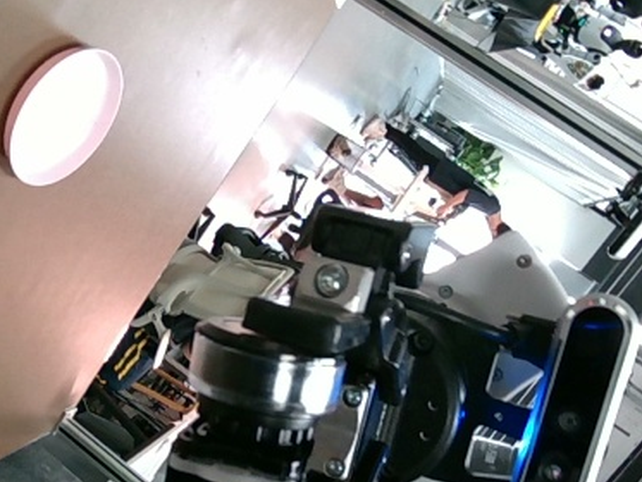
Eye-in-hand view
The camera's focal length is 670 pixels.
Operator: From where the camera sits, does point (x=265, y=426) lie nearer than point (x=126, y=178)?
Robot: Yes
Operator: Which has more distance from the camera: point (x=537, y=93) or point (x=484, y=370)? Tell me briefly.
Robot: Point (x=537, y=93), by depth.
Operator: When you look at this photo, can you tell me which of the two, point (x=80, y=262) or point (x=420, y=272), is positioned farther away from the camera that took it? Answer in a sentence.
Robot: Point (x=80, y=262) lies farther out.
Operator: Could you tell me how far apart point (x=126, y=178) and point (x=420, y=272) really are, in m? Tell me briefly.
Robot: ~0.876 m
